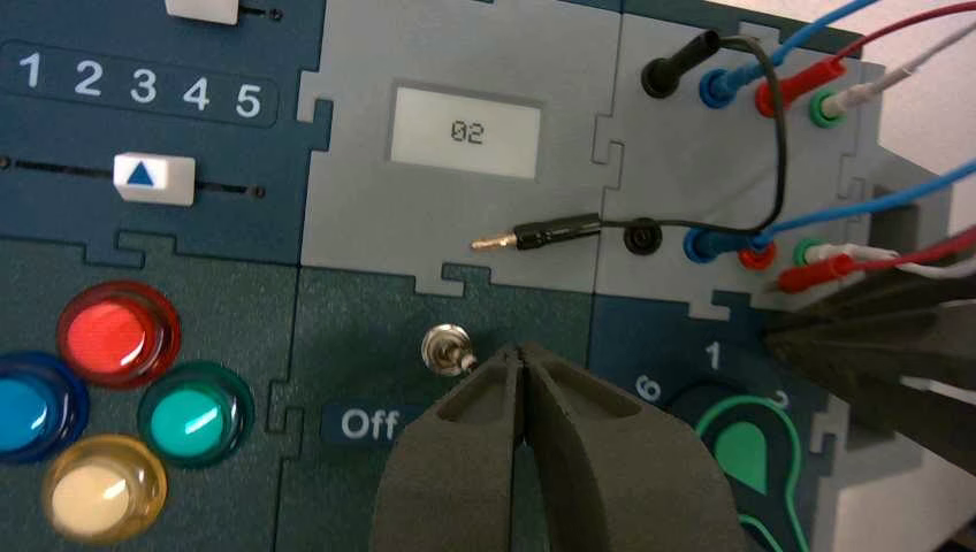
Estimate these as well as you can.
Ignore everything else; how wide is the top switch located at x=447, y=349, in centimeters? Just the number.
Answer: 1.8
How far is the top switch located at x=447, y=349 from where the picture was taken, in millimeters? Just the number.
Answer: 174
